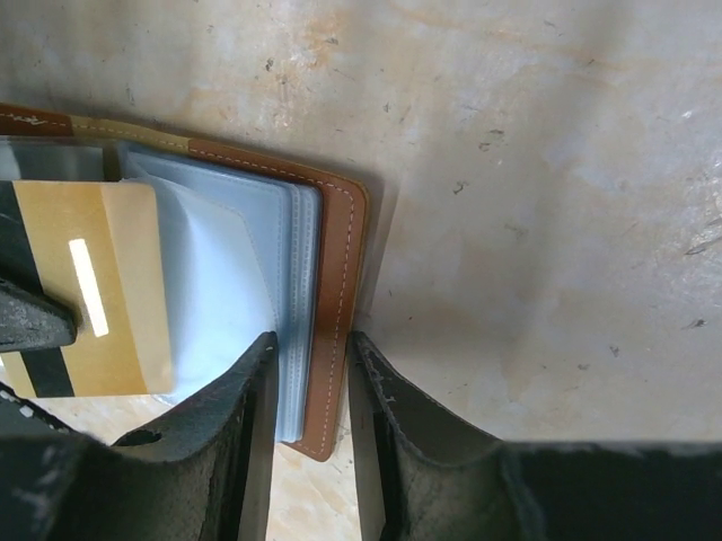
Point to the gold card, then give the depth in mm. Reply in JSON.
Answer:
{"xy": [91, 281], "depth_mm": 142}

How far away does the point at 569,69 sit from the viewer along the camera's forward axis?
10.6 centimetres

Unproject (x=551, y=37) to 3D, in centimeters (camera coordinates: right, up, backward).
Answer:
(4.0, 4.9, -10.5)

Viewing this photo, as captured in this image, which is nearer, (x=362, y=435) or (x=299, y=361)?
(x=362, y=435)

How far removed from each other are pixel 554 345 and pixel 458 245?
0.116 feet

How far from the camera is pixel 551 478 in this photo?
3.3 centimetres

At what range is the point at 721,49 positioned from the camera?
0.10 meters

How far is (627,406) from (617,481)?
10.8 cm

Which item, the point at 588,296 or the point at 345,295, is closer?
the point at 588,296

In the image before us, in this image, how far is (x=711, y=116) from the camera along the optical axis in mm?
100

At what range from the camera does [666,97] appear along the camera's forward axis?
0.10 meters

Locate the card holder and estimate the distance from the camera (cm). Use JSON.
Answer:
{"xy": [340, 271], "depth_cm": 13.9}

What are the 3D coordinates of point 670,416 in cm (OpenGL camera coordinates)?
(7.5, -3.6, -12.3)

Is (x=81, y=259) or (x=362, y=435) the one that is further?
(x=81, y=259)

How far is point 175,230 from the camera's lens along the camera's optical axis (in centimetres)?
14.7

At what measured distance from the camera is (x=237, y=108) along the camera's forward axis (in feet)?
0.46

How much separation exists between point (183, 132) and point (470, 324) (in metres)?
0.10

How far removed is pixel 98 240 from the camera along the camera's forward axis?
0.450ft

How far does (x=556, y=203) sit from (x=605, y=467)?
0.301 ft
